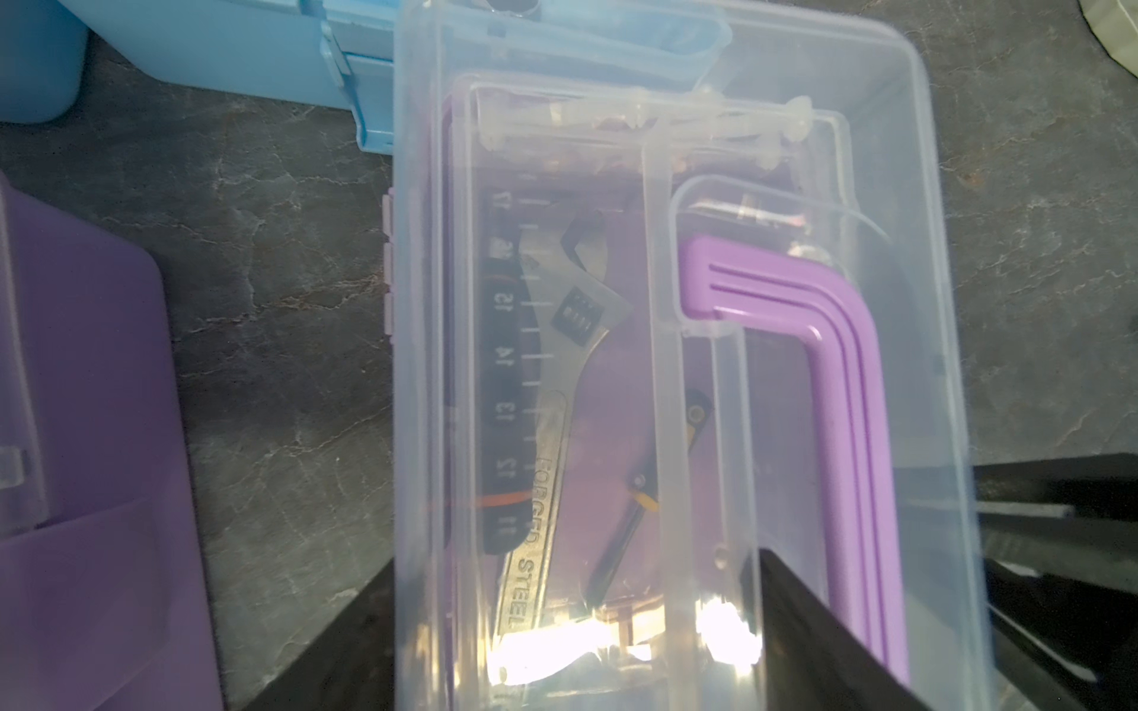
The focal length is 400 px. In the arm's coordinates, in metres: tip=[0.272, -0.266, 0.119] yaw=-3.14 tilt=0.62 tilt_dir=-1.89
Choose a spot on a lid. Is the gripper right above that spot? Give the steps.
Lid: at (760, 327)
Going straight down, the gripper lands at: (523, 485)
Error right in the image ≈ 0.039 m
Error up in the image ≈ 0.054 m
Image right, in the arm's axes = (cos(yaw), sin(yaw)) = (cos(-3.14), sin(-3.14)) = (-1.000, -0.002)
Image up, in the arm's axes = (-sin(yaw), cos(yaw)) = (0.002, -1.000)
Move = error right × image right + error up × image up = 0.039 × (-1.000, -0.002) + 0.054 × (0.002, -1.000) = (-0.039, -0.054) m
Target = tip + move = (0.272, -0.266) + (-0.039, -0.054) = (0.233, -0.320) m
Distance to move = √((-0.039)² + (-0.054)²) = 0.067 m
Lined up (within 0.02 m)? 0.067 ≥ 0.02, so no
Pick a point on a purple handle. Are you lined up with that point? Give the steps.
Purple handle: at (772, 292)
Going straight down, the gripper lands at: (523, 485)
Error right in the image ≈ 0.038 m
Error up in the image ≈ 0.061 m
Image right, in the arm's axes = (cos(yaw), sin(yaw)) = (cos(-3.14), sin(-3.14)) = (-1.000, -0.002)
Image up, in the arm's axes = (-sin(yaw), cos(yaw)) = (0.002, -1.000)
Move = error right × image right + error up × image up = 0.038 × (-1.000, -0.002) + 0.061 × (0.002, -1.000) = (-0.038, -0.061) m
Target = tip + move = (0.272, -0.266) + (-0.038, -0.061) = (0.234, -0.327) m
Distance to move = √((-0.038)² + (-0.061)²) = 0.072 m
Lined up (within 0.02 m)? 0.072 ≥ 0.02, so no
